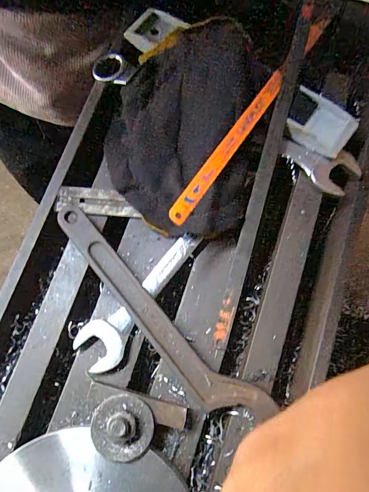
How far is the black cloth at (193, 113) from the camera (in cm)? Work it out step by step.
Edge pixels: (210, 18), (209, 237)
Physical size ≈ 18.6 cm
Apparent size = √((210 - 209)² + (237 - 18)²) = 219 px
Focal length ≈ 350 px
Depth = focal length × physical size / apparent size = 350 × 18.6 / 219 = 29.7 cm
